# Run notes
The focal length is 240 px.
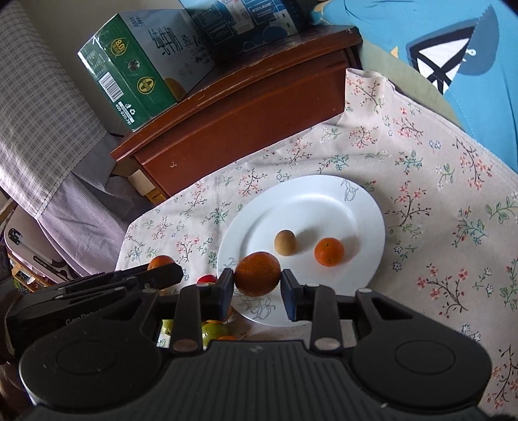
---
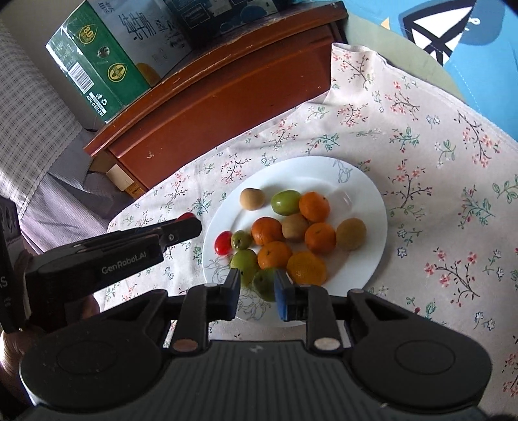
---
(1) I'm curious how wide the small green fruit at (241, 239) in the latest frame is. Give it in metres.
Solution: 0.022 metres
